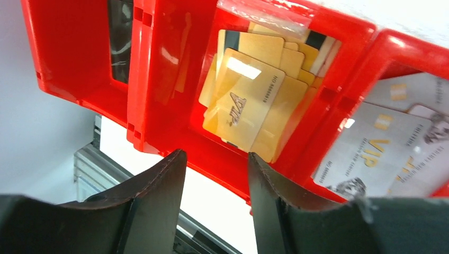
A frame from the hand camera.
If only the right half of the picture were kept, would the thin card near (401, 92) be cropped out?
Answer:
no
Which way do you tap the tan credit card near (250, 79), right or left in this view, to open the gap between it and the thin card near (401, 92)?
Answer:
left
